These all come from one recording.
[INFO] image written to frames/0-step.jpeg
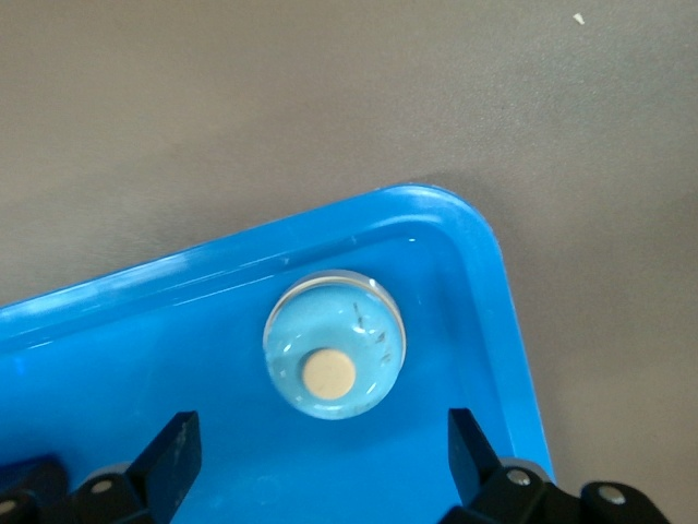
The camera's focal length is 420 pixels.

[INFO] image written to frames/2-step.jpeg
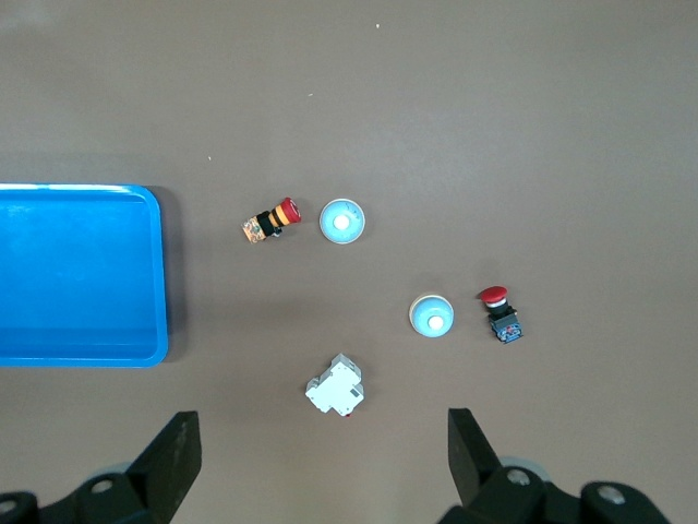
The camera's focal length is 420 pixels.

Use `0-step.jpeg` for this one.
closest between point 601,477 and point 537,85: Point 537,85.
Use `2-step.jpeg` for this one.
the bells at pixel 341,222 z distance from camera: 571 mm.
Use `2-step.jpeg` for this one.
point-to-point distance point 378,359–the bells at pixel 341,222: 221 mm.
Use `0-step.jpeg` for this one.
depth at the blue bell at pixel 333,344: 163 mm.
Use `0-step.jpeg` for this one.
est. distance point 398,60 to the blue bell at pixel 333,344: 121 mm.
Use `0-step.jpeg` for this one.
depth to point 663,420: 204 mm.
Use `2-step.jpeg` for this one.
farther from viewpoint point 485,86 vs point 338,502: Point 338,502.
